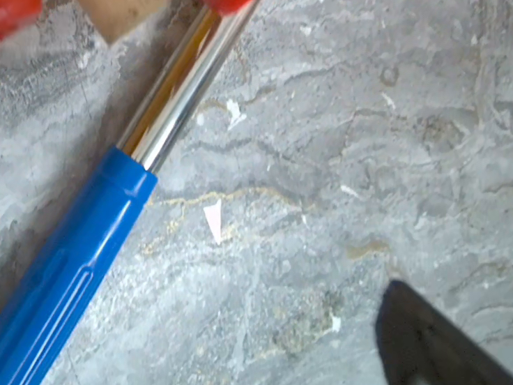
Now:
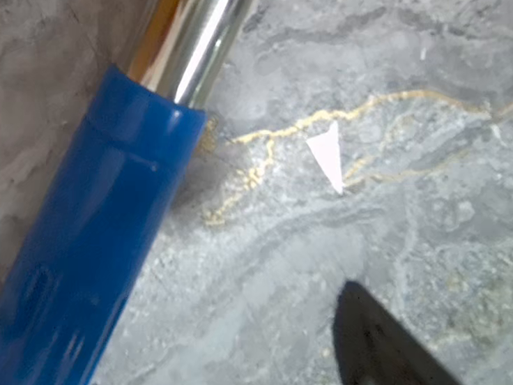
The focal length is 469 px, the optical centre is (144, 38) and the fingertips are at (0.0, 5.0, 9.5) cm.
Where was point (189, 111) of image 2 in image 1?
[152, 176]
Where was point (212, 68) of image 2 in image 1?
[164, 155]
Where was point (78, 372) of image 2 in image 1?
[68, 328]
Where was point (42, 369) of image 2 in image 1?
[52, 313]
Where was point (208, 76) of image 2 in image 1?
[162, 159]
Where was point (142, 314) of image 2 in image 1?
[96, 308]
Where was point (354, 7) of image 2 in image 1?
[235, 135]
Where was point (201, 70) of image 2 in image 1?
[159, 155]
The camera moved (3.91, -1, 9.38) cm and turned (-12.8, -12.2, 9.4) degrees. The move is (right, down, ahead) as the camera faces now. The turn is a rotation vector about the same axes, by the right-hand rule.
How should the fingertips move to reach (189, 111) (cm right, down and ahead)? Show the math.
In image 1: (152, 176)
Lens distortion: small
With the camera's turn undone = (152, 176) rotated by (12.8, 12.2, -9.4) degrees = (265, 59)
Shift in x = 265 - 189 = 76 px
Pixels from centre = 265 - 144 = 121 px
Depth = (focal length × move right - pixels from centre × move ahead) / shift = (469 × 3.91 - 121 × 9.38) / 76 = (1833.79 - 1134.98) / 76 = 698.81 / 76 = 9.2 cm
Right of the camera = (x - centre x) × depth / focal length = (189 - 144) × 9.2 / 469 = 0.9 cm
Down from the camera = (y - centre y) × depth / focal length = (111 - 38) × 9.2 / 469 = 1.4 cm
From the fingertips = (right, down, depth) - fingertips = (0.9, 1.4, 9.2) - (0.0, 5.0, 9.5) = (0.9, -3.6, -0.3) cm
Is that point where the fingertips would close? no
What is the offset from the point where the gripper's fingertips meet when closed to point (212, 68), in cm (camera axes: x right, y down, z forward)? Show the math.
In image 1: (164, 155)
Lens distortion: small
With the camera's turn undone = (164, 155) rotated by (12.8, 12.2, -9.4) degrees = (275, 37)
Shift in x = 275 - 212 = 63 px
Pixels from centre = 275 - 144 = 131 px
Depth = (focal length × move right - pixels from centre × move ahead) / shift = (469 × 3.91 - 131 × 9.38) / 63 = (1833.79 - 1228.78) / 63 = 605.01 / 63 = 9.6 cm
Right of the camera = (x - centre x) × depth / focal length = (212 - 144) × 9.6 / 469 = 1.4 cm
Down from the camera = (y - centre y) × depth / focal length = (68 - 38) × 9.6 / 469 = 0.6 cm
From the fingertips = (right, down, depth) - fingertips = (1.4, 0.6, 9.6) - (0.0, 5.0, 9.5) = (1.4, -4.4, 0.1) cm
Is that point where the fingertips would close? no
